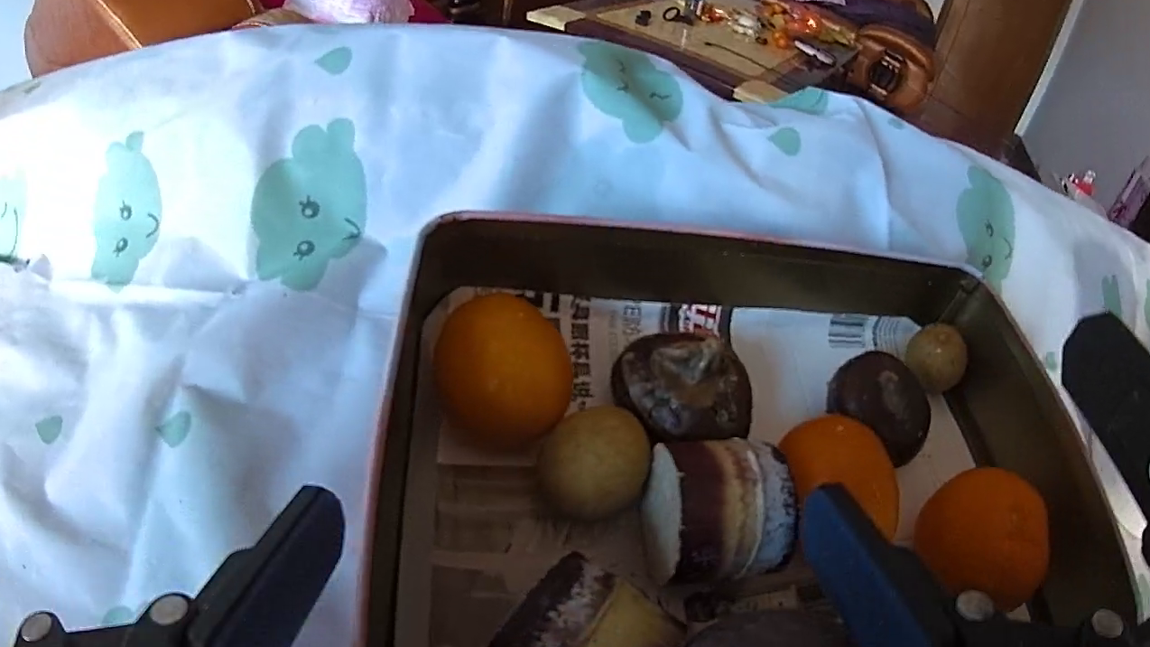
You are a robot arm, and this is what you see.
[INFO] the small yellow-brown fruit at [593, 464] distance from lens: 5 inches
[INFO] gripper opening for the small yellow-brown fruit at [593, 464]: 1 inch
